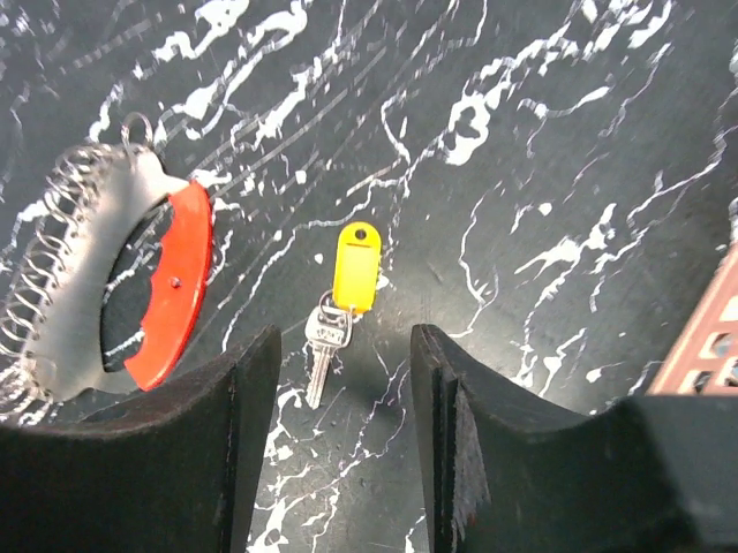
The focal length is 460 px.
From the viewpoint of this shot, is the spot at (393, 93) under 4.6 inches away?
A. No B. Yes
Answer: A. No
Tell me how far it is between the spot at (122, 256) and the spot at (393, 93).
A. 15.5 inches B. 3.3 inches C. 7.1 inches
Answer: C. 7.1 inches
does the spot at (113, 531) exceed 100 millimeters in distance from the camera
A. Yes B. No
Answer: B. No
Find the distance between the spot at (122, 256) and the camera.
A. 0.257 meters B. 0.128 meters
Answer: A. 0.257 meters
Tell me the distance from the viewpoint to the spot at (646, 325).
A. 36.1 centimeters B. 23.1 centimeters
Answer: B. 23.1 centimeters
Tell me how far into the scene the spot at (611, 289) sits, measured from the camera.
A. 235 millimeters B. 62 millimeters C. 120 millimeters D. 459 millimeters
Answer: A. 235 millimeters
